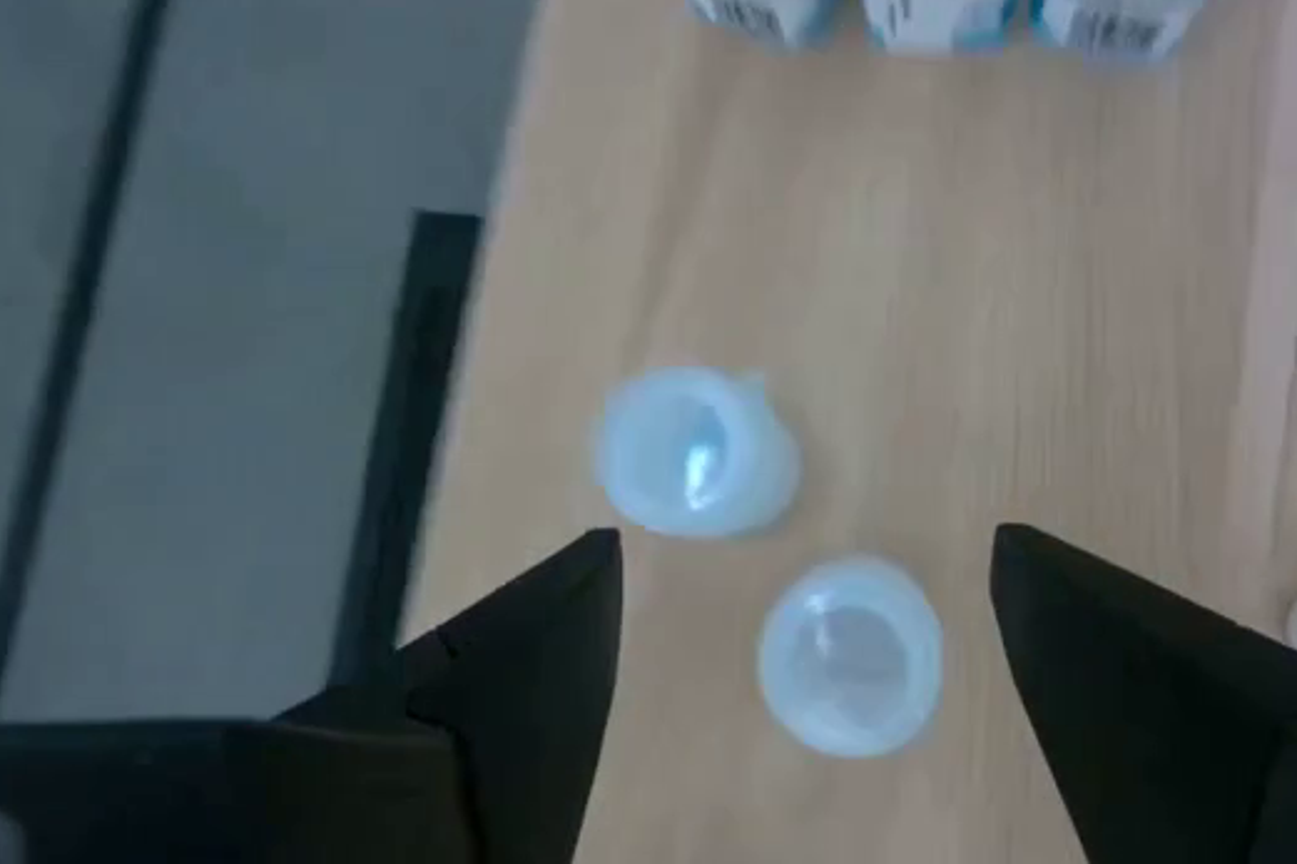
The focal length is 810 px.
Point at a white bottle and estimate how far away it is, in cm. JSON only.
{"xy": [1114, 13], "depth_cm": 17.9}
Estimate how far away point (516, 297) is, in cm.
22.1
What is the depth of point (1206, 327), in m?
0.186
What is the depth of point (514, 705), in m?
0.068
